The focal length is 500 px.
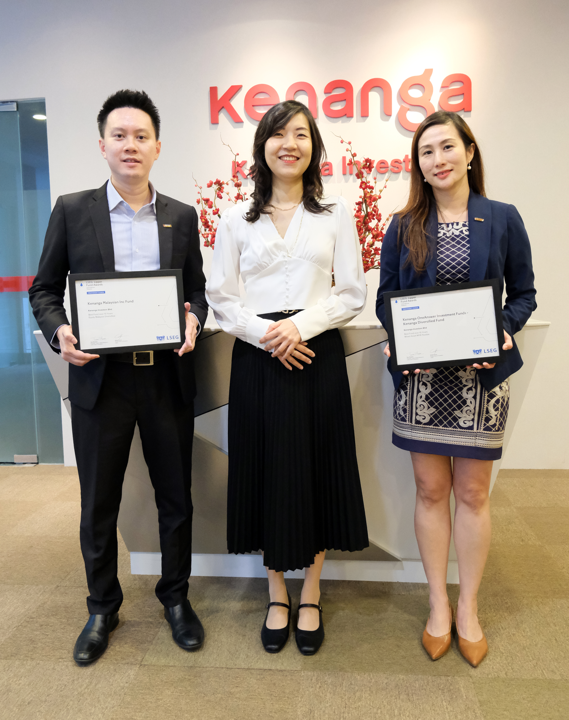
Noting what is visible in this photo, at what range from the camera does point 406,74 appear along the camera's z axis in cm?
332

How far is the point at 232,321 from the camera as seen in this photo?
1.66 m

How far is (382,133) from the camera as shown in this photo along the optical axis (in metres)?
3.38

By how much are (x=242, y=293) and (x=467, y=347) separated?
234 centimetres

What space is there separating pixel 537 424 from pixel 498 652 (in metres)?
2.25

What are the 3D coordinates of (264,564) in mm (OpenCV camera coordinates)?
(-66, 673, 1633)

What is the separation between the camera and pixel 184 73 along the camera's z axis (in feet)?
11.2

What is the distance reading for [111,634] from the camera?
6.02ft

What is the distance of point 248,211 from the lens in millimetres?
1684

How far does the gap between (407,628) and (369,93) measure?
3.19 meters

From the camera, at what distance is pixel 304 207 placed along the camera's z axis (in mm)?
1682

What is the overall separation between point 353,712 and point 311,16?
3817mm

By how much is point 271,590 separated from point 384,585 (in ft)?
2.05

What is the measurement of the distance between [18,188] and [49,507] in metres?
2.37

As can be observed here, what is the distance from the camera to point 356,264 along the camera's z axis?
5.50 feet

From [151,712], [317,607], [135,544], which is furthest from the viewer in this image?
[135,544]

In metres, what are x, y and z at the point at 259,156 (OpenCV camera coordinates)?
(-0.08, -0.69, 1.68)

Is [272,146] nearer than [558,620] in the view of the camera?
Yes

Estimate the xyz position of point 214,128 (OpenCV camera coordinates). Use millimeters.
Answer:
(-489, -1615, 3453)

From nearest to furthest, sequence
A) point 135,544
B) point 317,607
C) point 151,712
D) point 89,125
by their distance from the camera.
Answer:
point 151,712 < point 317,607 < point 135,544 < point 89,125

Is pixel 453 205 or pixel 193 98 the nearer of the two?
pixel 453 205

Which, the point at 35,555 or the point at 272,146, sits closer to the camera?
the point at 272,146

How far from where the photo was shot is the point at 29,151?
3.70 metres
